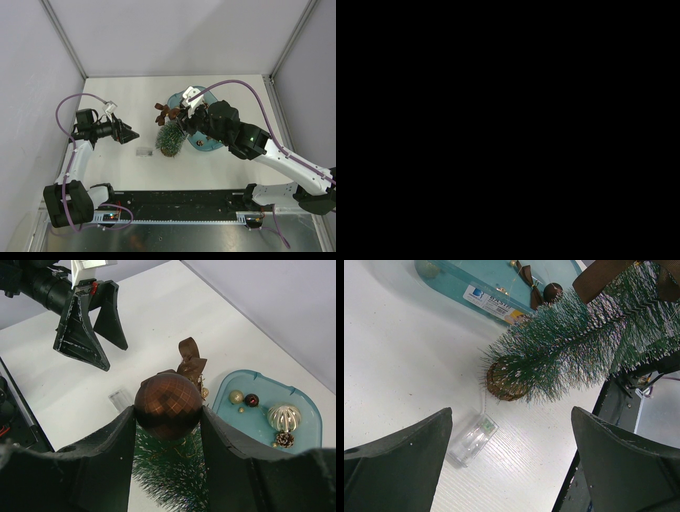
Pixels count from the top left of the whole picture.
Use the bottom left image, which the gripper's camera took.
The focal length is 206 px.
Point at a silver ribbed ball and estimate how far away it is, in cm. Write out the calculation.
Location: (283, 416)
Endpoints: (284, 404), (284, 432)
Apparent size = 432 − 404 = 28 px
True size ≈ 6.9 cm
Depth = focal length × true size / apparent size = 206 × 6.9 / 28 = 50.8 cm
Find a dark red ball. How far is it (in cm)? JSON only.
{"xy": [252, 400], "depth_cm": 53.7}
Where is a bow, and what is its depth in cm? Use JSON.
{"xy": [190, 359], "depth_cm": 26.2}
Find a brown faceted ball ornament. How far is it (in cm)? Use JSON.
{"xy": [168, 404], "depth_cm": 13.2}
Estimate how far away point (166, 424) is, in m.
0.132
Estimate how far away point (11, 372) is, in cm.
53.2
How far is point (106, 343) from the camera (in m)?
0.603
